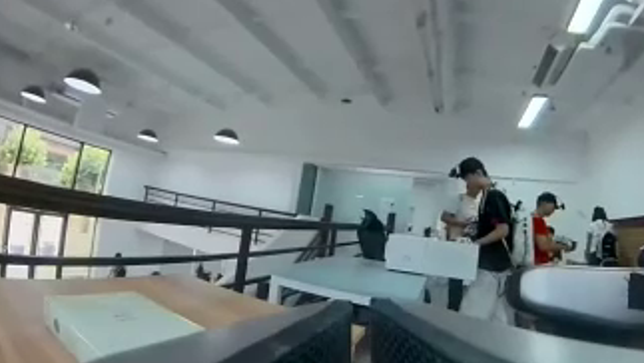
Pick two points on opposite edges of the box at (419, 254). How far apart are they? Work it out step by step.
Real size: about 65.1 cm
Edges: (388, 249), (476, 264)
Size in pixels = sqrt((476 - 388)^2 + (264 - 249)^2) = 89 px
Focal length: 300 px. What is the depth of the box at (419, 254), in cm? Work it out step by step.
Distance = focal length * real size / size in pixels = 300 * 65.1 / 89 = 219.4 cm
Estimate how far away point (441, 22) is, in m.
3.408
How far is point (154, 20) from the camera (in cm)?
424.2
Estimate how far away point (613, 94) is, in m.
3.928
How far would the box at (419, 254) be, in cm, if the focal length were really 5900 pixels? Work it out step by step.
Distance = focal length * real size / size in pixels = 5900 * 65.1 / 89 = 4315.6 cm
